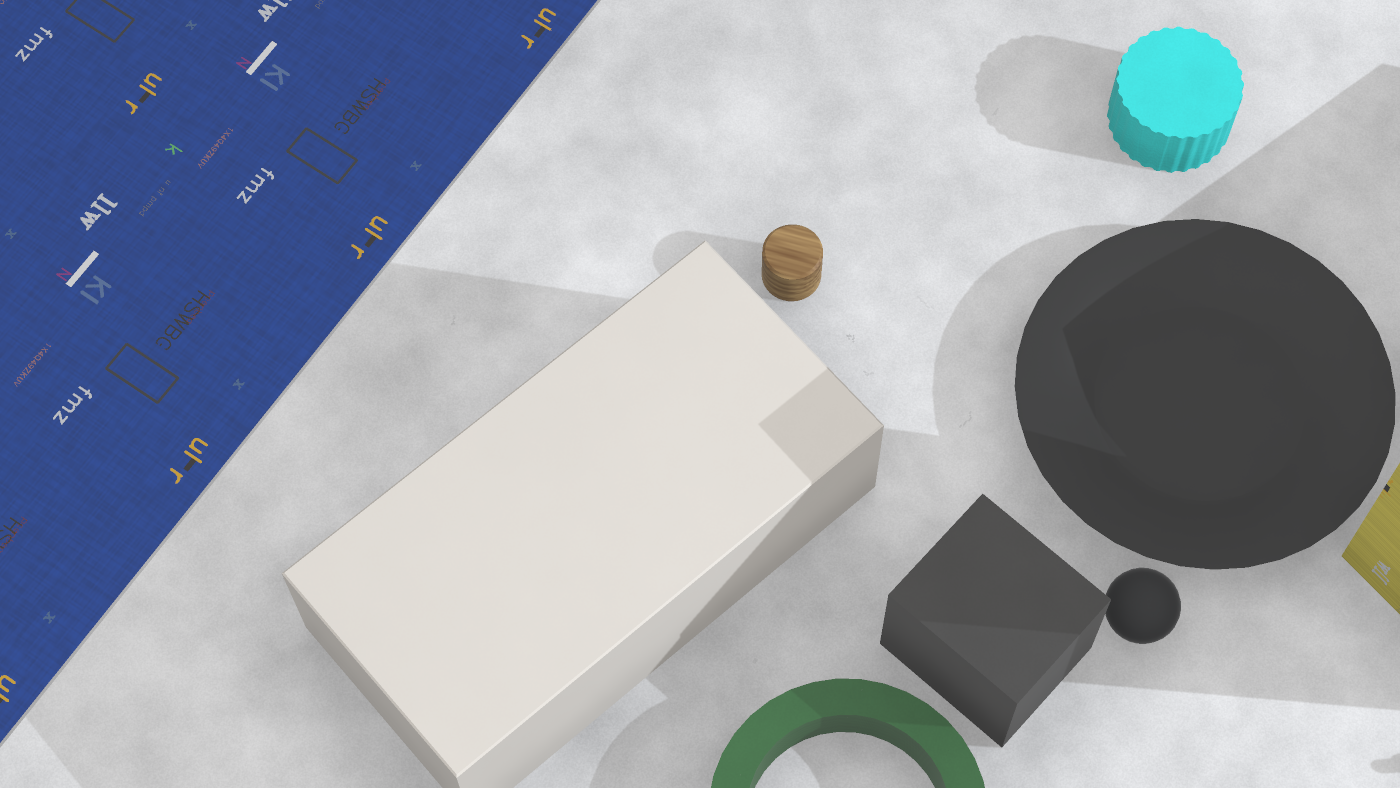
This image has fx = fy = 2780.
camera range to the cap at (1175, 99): 114.0 cm
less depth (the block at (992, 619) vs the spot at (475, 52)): the block at (992, 619)
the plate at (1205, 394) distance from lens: 111.8 cm
